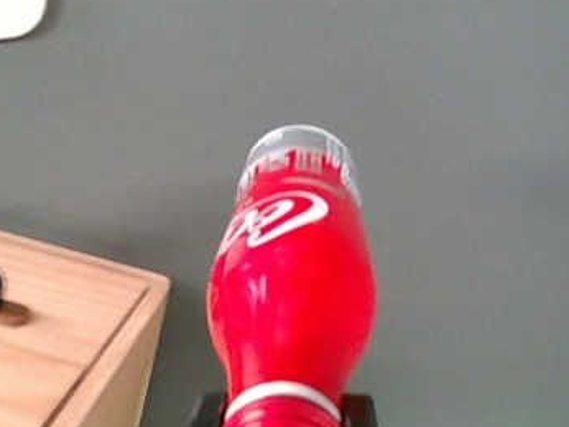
Q: Depth of the bottle at 290,294 from the viewer?
A: Roughly 155 mm
Q: Please report the distance between the lens and pixel 296,229.
A: Roughly 172 mm
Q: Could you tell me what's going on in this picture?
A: A shiny red bottle with white lettering sticks up from the bottom edge, with dark gripper tips on either side of its neck. A pale wooden item with a grooved top sits at the lower left, and the rounded corner of something white shows at the upper left. The rest is plain grey.
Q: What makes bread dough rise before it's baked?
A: Gas produced by yeast
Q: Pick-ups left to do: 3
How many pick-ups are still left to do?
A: 3 pick-ups
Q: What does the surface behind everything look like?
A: It is a plain, smooth grey surface.
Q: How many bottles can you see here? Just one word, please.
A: One
Q: Judge whether pixel 499,56 lies more than 300 mm away from the camera. True or false?
A: True
Q: What depth does the camera see pixel 272,66 at?
A: Roughly 522 mm
